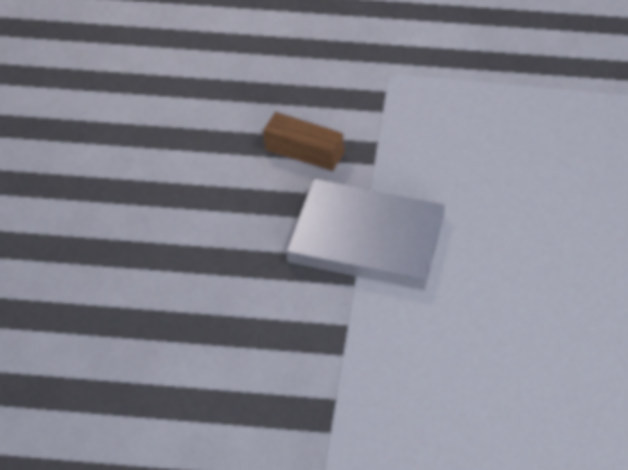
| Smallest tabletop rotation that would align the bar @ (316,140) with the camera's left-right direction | 25° |
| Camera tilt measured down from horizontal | 53° |
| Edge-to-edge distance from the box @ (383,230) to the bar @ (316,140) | 2 cm |
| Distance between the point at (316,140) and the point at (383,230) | 10 cm |
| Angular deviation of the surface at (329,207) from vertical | 90° |
